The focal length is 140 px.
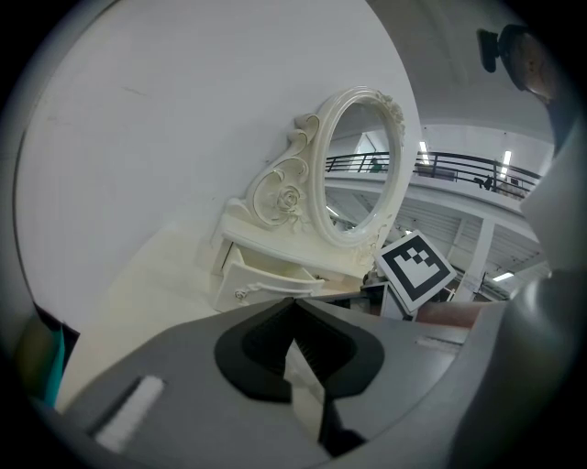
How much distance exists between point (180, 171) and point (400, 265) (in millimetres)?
404

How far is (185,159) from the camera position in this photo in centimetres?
23.5

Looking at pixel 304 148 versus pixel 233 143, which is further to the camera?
pixel 304 148

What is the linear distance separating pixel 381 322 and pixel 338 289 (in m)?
0.569

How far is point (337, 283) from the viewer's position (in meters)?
0.576

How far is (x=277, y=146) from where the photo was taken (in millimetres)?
322

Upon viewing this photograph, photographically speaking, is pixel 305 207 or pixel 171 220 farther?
pixel 305 207

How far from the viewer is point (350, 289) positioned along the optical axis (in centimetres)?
58.6

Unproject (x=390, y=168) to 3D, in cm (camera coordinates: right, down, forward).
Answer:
(50.4, -34.4, 59.3)

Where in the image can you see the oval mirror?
(362, 165)

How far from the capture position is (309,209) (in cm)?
39.2

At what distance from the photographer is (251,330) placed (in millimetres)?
61

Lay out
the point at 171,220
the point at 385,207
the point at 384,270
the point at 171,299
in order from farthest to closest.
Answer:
the point at 385,207 > the point at 171,220 > the point at 171,299 > the point at 384,270

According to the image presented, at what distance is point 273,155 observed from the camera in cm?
32.6

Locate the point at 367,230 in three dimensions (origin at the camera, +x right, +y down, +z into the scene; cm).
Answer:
(33.3, -1.7, 57.9)

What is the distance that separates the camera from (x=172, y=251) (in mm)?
272

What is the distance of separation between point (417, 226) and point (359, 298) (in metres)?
5.098

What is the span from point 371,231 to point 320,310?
0.612 metres
